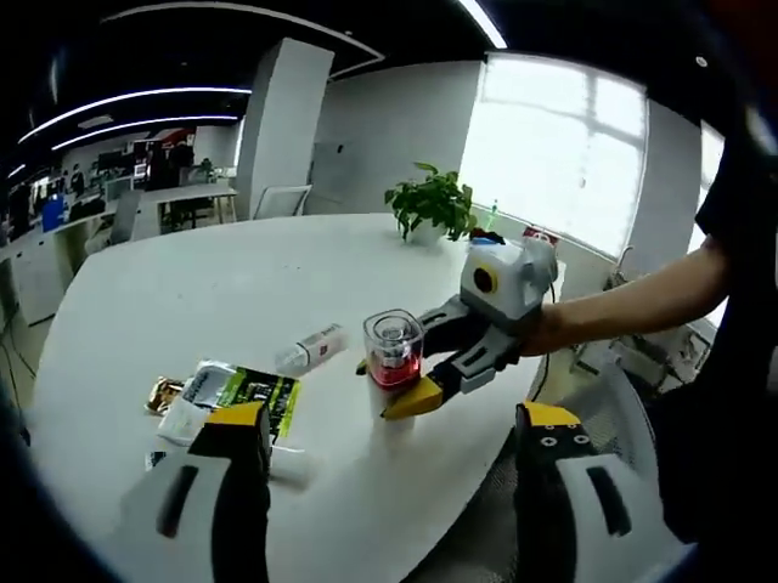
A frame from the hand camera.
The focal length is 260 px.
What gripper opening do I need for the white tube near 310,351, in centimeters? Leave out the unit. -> 4.3
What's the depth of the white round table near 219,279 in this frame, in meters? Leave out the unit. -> 0.508
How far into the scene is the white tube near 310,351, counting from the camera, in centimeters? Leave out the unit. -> 34.3
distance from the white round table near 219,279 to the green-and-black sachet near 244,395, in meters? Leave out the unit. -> 0.367
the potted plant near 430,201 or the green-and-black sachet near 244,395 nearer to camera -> green-and-black sachet
